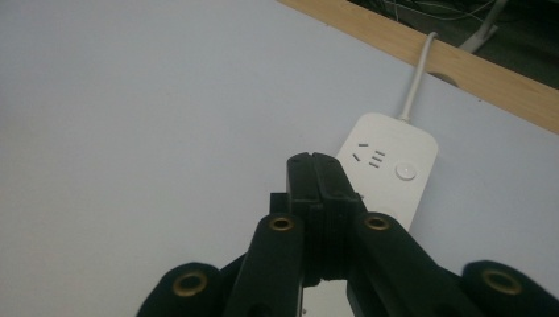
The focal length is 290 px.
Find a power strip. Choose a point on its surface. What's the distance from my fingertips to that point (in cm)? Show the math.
Where the fingertips would meet: at (301, 175), depth: about 11.2 cm
Power strip: at (386, 155), depth: about 21.6 cm
Forward = object depth - fingertip depth = 21.6 - 11.2 = 10.4 cm
Right of the fingertips: about 7.3 cm
Down from the fingertips: about -0.9 cm
Total distance = sqrt(forward^2 + right^2 + down^2) = sqrt(10.4^2 + 7.3^2 + (-0.9)^2) = 12.7 cm
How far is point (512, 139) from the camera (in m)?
0.260
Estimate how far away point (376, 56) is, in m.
0.328
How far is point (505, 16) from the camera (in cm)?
136.1
